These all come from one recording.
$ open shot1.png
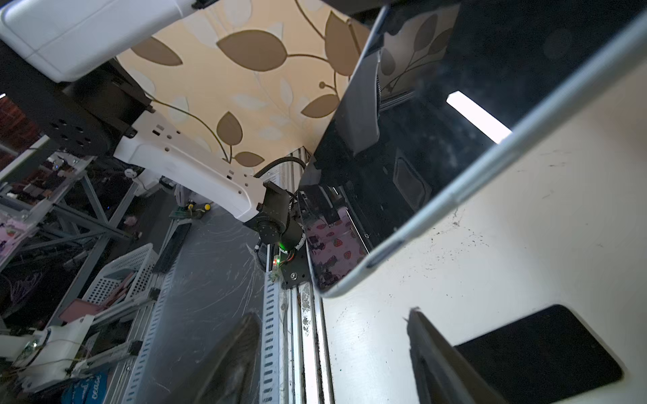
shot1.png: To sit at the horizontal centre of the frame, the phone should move left.
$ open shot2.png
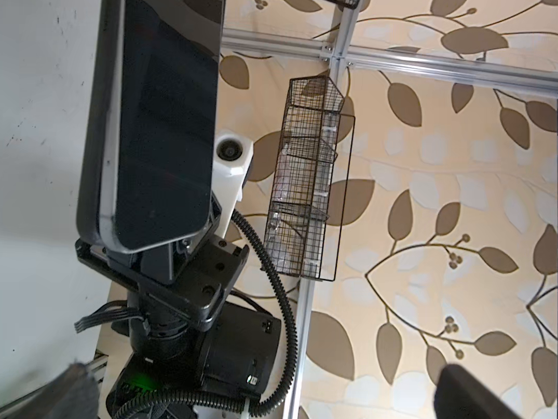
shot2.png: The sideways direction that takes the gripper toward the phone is left.
